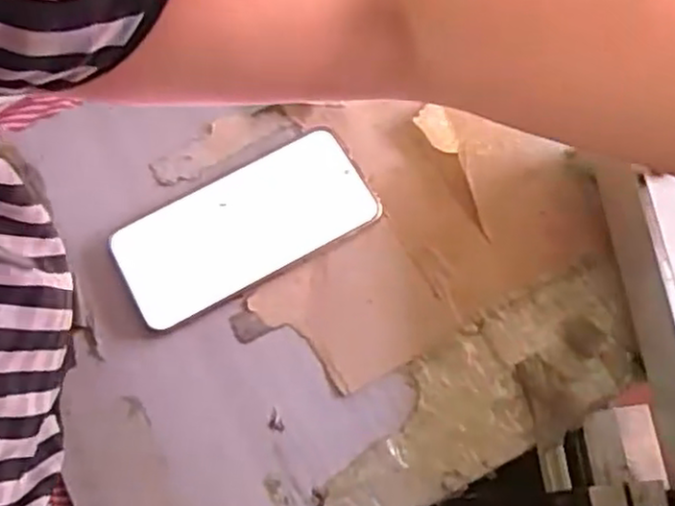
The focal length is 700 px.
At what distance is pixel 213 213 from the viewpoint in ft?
1.397

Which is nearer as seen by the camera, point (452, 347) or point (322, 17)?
point (322, 17)

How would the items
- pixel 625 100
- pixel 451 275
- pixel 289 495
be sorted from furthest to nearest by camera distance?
pixel 451 275 → pixel 289 495 → pixel 625 100

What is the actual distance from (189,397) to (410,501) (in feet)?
0.448

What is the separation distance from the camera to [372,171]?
44.8 cm

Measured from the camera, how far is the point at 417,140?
0.450 meters

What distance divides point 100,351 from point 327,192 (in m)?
0.164

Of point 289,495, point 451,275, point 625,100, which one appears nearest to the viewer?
point 625,100

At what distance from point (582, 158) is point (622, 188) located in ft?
0.100

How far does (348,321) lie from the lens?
0.410 m

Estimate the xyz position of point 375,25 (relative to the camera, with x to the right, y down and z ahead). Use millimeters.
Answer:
(12, -70, 219)

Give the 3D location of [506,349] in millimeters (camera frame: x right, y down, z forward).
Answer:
(98, 56, 403)

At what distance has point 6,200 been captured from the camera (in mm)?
252

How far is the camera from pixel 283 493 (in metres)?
0.377

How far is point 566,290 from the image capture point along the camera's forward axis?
0.417 metres

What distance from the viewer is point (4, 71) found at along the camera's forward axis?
0.201 meters

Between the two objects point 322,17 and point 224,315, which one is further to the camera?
point 224,315

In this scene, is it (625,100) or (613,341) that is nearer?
(625,100)

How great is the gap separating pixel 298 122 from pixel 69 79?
0.258m

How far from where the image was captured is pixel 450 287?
0.416 metres

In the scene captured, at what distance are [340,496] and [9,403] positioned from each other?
0.185 m

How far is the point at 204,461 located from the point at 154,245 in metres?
0.131

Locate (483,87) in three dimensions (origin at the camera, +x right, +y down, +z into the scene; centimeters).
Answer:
(4.8, -5.4, 23.1)
